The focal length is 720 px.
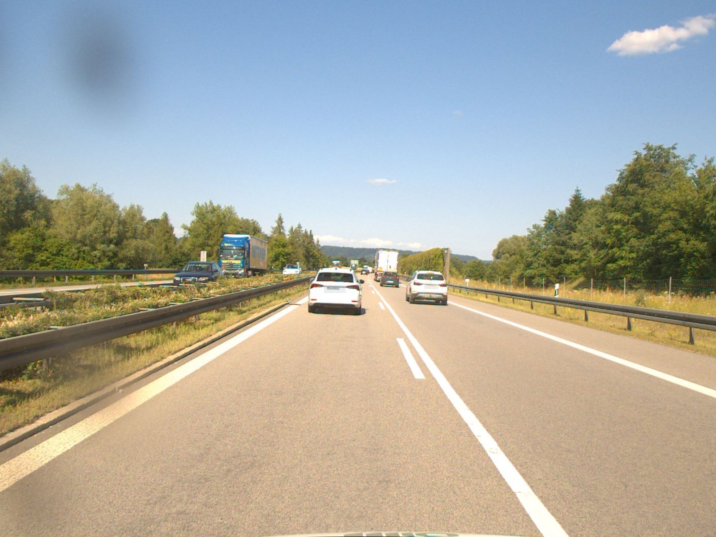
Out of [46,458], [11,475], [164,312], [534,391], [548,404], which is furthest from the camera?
[164,312]

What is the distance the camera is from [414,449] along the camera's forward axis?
612cm

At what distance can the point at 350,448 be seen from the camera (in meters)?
6.13

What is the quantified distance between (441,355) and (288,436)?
21.8 ft

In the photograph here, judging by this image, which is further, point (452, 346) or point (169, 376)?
point (452, 346)

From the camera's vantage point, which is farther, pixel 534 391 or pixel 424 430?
pixel 534 391

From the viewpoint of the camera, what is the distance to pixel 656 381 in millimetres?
10402

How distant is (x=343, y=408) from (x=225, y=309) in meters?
13.7

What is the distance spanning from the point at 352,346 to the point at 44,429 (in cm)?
788

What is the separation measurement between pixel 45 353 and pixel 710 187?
70395mm

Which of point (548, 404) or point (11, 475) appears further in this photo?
point (548, 404)

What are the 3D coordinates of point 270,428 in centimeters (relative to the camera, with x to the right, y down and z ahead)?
(-83, 144, 684)

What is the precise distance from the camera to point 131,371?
9.48 metres

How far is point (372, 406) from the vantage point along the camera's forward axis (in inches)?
313

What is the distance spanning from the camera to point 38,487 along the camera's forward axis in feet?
16.2

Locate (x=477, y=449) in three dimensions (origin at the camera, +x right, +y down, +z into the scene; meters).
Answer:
(1.02, 1.47, 6.16)

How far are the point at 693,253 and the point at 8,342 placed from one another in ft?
238

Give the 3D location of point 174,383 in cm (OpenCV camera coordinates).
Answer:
(-235, 140, 928)

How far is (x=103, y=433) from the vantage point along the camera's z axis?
647 centimetres

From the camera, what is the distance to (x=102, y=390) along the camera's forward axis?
831 cm

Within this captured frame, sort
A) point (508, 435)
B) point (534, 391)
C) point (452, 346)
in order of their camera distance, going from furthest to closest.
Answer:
point (452, 346) > point (534, 391) > point (508, 435)

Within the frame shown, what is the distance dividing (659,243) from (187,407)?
7718 cm

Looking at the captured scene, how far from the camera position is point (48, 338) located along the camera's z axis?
26.1ft
